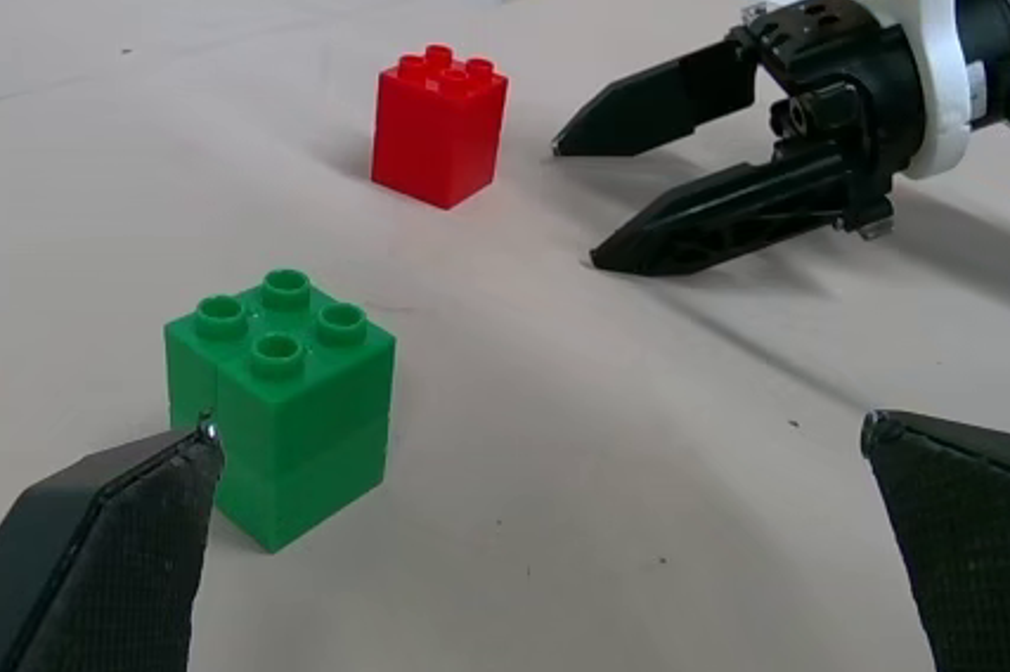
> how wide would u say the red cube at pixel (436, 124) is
4.1 cm
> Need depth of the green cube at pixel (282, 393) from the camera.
16.1 cm
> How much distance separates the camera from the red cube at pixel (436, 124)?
28.7 cm
